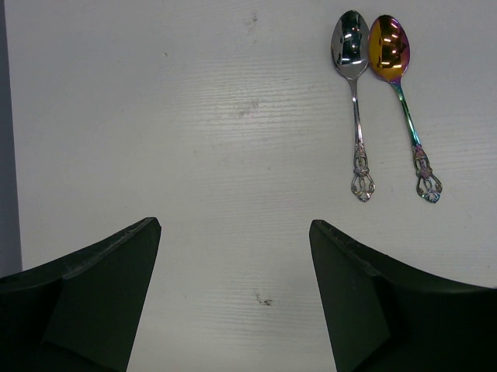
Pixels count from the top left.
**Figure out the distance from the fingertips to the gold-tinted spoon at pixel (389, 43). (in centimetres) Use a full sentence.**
The gap between the jaw tips and the gold-tinted spoon at pixel (389, 43) is about 21 cm.

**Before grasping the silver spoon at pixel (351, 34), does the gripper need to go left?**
No

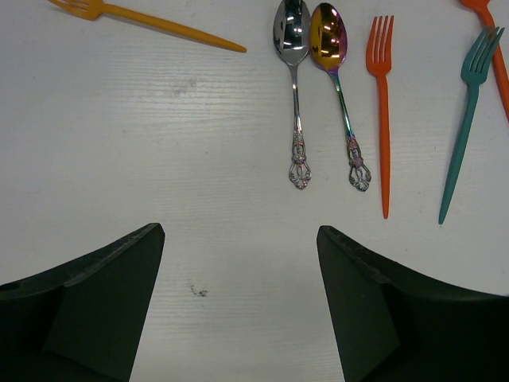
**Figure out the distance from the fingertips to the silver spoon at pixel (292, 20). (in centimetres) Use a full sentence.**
The gap between the jaw tips and the silver spoon at pixel (292, 20) is about 20 cm.

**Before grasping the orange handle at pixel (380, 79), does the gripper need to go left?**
No

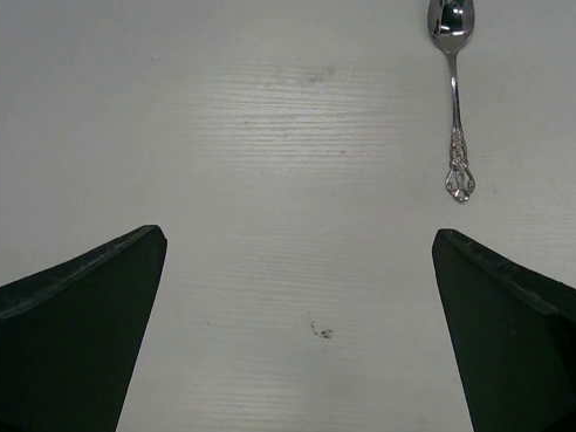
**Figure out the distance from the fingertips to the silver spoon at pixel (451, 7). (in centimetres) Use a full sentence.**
The gap between the jaw tips and the silver spoon at pixel (451, 7) is about 25 cm.

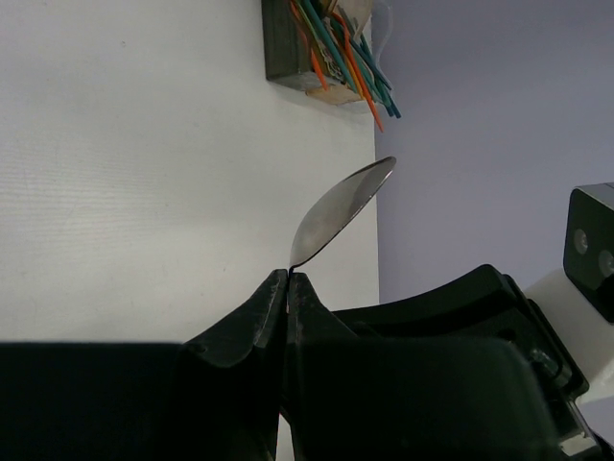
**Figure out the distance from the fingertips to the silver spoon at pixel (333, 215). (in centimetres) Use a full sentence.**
The gap between the jaw tips and the silver spoon at pixel (333, 215) is about 3 cm.

